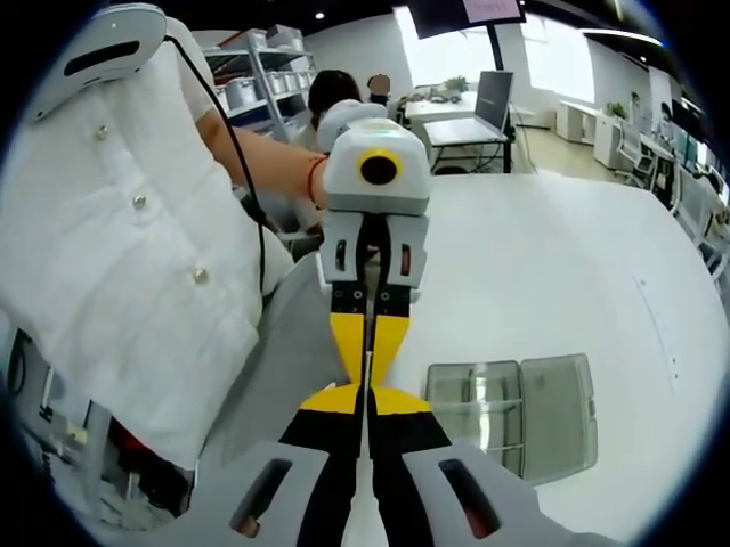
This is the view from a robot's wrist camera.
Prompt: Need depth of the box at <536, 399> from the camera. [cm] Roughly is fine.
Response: 21cm

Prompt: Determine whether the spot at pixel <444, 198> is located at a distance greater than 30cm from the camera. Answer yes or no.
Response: Yes

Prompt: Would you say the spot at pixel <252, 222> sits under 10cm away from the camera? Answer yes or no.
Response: No

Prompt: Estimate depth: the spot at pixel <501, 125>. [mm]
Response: 572mm

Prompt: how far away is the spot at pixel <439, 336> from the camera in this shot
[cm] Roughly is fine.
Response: 34cm

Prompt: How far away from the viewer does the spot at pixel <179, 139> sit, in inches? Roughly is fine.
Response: 6in

